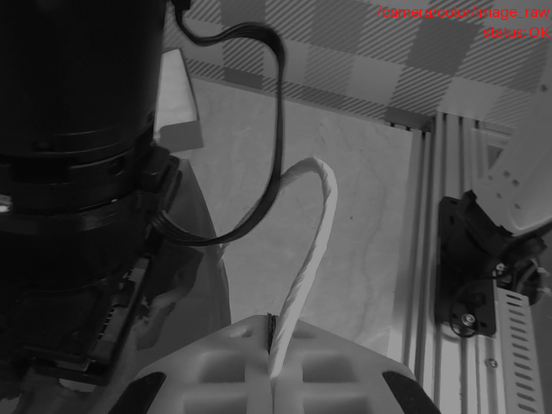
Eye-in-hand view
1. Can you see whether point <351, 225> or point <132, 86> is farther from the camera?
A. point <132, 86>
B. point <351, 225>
B
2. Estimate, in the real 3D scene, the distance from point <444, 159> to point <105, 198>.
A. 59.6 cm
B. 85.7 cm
A
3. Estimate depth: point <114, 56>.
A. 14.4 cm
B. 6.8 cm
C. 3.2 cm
B
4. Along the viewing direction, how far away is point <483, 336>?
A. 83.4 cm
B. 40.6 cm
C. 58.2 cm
B
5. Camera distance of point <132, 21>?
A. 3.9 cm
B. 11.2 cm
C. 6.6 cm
C
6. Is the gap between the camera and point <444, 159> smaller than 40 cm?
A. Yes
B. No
B
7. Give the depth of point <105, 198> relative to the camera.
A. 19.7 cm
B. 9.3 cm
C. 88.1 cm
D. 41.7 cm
B
